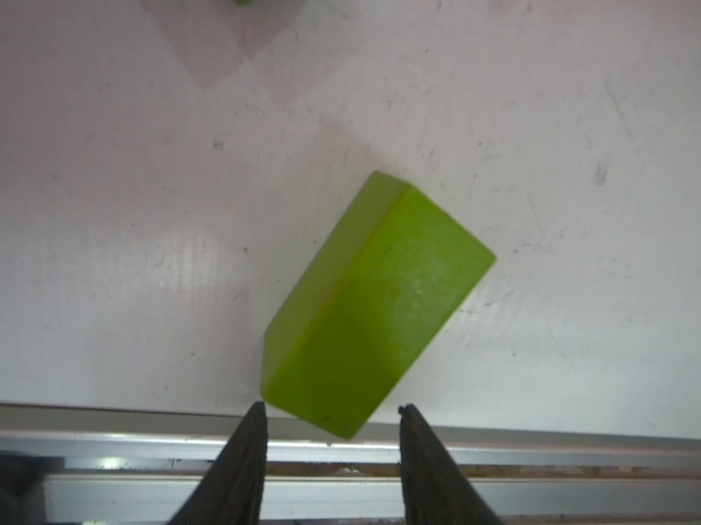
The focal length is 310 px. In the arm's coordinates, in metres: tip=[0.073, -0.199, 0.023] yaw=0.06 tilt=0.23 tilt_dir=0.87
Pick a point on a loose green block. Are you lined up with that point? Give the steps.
Loose green block: at (368, 310)
Going straight down, the gripper lands at: (328, 420)
Gap right in the picture ≈ 0.008 m
Gap up in the picture ≈ 0.040 m
Picture right, in the arm's axes = (cos(yaw), sin(yaw)) = (cos(0.06), sin(0.06)) = (0.998, 0.060)
Picture up, in the arm's axes = (-sin(yaw), cos(yaw)) = (-0.060, 0.998)
Move = gap right × picture right + gap up × picture up = 0.008 × (0.998, 0.060) + 0.040 × (-0.060, 0.998) = (0.006, 0.040) m
New position = tip + move = (0.073, -0.199) + (0.006, 0.040) = (0.079, -0.159) m
Distance to move = √(0.006² + 0.040²) = 0.040 m
Lined up (within 0.02 m)? 0.040 ≥ 0.02, so no
